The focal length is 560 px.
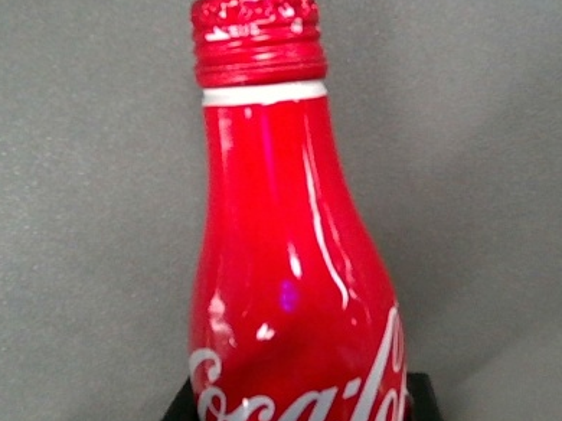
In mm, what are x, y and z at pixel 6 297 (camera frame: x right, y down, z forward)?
(-74, 24, 158)

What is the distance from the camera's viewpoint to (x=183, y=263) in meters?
0.15

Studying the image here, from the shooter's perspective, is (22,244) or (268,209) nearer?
(268,209)

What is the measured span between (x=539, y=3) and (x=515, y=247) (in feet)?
0.22

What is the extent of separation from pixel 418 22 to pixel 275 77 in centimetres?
5.1

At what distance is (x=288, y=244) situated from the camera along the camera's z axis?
113 millimetres

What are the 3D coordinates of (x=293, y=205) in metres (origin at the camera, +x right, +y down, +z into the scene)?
(0.003, -0.001, 0.114)

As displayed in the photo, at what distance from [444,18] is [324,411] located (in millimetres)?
101

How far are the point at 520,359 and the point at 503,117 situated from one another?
74 mm

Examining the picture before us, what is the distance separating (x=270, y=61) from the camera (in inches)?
4.34

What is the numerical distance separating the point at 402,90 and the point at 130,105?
2.77 inches

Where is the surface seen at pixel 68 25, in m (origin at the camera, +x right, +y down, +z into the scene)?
(-0.052, -0.045, 0.141)

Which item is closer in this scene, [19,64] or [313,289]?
[313,289]

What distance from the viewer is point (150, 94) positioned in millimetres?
145

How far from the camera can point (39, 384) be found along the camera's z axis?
164 millimetres

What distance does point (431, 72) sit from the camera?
0.14 m

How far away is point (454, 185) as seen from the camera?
0.492 ft

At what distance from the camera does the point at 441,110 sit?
0.14m

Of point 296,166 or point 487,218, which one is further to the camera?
point 487,218

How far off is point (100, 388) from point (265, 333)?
2.94 inches

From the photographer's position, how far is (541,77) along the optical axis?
0.14 m
